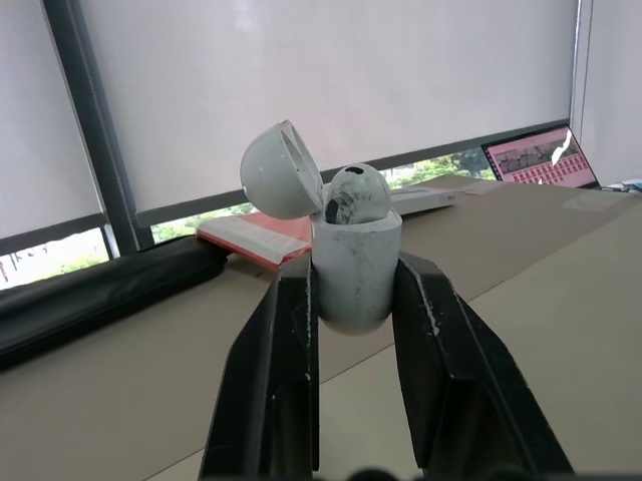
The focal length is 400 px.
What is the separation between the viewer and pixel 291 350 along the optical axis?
6.4cm

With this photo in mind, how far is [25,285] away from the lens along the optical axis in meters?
0.412

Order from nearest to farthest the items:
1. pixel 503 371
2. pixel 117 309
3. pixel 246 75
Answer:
pixel 503 371, pixel 117 309, pixel 246 75

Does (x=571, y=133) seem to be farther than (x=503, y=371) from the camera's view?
Yes

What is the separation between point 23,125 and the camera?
2.060ft

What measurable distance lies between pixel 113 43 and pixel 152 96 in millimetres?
95

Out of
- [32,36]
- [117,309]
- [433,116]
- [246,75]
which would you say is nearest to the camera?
[117,309]

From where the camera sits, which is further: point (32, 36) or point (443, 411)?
point (32, 36)

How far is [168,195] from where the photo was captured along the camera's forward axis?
0.704m

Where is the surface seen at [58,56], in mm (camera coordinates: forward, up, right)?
(608, 287, -411)

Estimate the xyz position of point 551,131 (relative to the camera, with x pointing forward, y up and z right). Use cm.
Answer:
(109.5, 30.4, 64.4)

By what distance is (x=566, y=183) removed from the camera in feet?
3.362

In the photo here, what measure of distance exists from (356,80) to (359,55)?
0.178 ft

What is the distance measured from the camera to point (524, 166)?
3.310 feet

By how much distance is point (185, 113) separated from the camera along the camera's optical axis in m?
0.705

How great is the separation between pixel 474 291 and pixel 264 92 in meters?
0.590

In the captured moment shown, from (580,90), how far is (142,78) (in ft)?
4.158

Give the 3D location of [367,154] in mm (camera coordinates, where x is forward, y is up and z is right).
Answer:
(899, 195, 104)

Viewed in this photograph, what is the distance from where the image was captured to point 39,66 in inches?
24.37

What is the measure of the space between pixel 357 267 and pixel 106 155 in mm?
680

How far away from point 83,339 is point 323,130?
62.3cm

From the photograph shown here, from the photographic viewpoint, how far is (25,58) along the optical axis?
608 millimetres

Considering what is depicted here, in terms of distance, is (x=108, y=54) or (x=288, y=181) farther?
(x=108, y=54)
